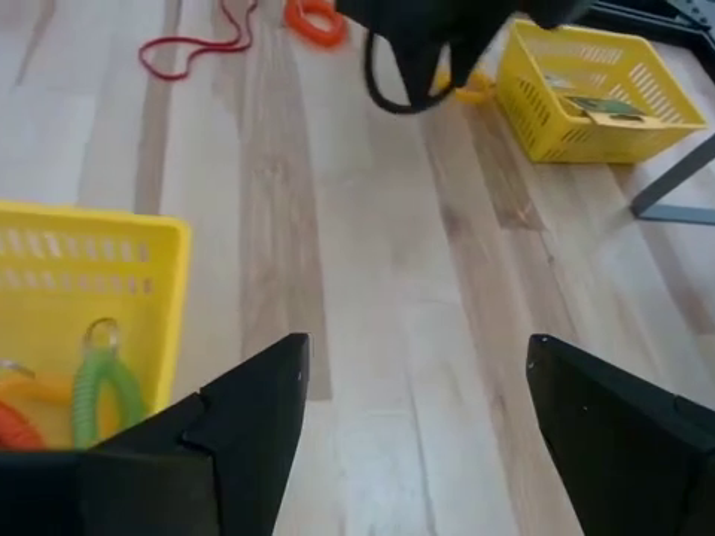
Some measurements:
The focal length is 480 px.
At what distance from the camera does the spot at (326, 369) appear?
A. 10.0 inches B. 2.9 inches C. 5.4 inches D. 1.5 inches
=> A. 10.0 inches
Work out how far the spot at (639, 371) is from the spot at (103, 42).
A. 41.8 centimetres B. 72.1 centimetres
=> A. 41.8 centimetres
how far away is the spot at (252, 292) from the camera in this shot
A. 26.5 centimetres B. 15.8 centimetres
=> A. 26.5 centimetres
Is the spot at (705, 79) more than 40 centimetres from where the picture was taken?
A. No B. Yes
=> B. Yes
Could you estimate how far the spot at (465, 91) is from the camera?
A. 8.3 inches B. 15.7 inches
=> B. 15.7 inches
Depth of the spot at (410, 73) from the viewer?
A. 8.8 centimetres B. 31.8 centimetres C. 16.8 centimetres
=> B. 31.8 centimetres
